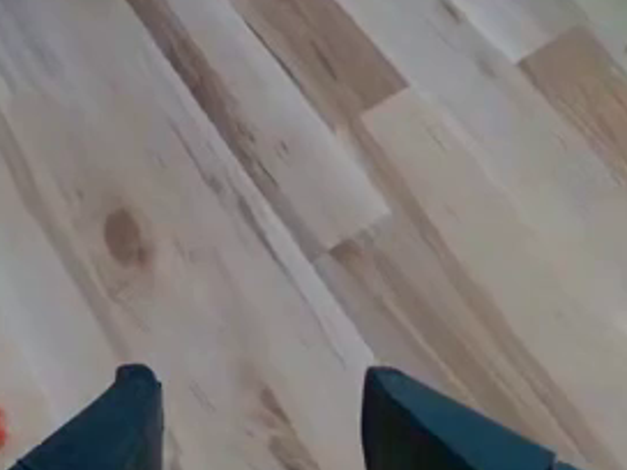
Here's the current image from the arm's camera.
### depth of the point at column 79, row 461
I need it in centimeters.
7.0 centimeters

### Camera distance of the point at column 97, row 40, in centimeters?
39.0 centimeters

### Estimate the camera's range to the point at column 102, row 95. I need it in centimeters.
37.6 centimeters

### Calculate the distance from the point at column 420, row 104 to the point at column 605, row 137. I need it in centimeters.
8.1 centimeters

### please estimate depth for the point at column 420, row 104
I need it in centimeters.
36.4 centimeters

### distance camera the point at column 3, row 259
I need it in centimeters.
34.3 centimeters

